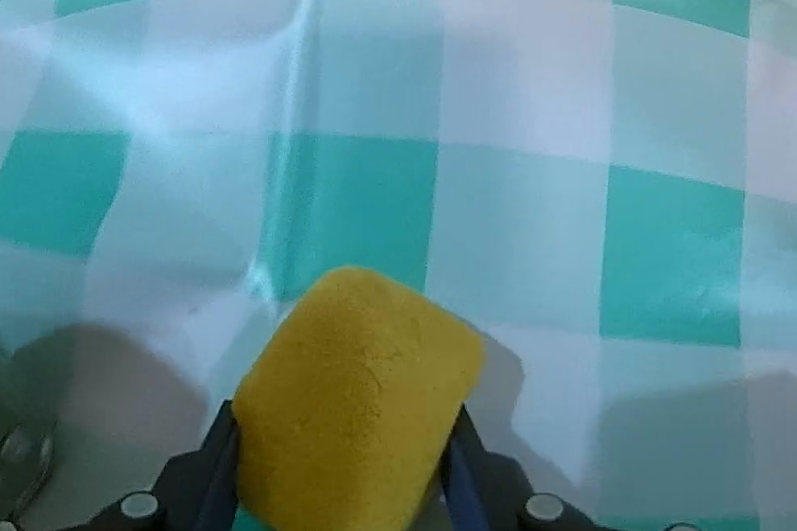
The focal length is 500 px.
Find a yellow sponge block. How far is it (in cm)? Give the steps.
Location: (347, 408)
Edge pixels: (255, 362), (436, 463)
Span in the image = sqrt((436 - 255)^2 + (463 - 362)^2) = 207 px
Real span: about 4.7 cm
Depth = focal length * real span / span in the image = 500 * 4.7 / 207 = 11.4 cm
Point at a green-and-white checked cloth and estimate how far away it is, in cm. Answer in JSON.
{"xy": [598, 63], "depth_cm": 13.3}
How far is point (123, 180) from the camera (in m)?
0.167
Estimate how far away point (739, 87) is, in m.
0.120
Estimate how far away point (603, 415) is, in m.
0.124
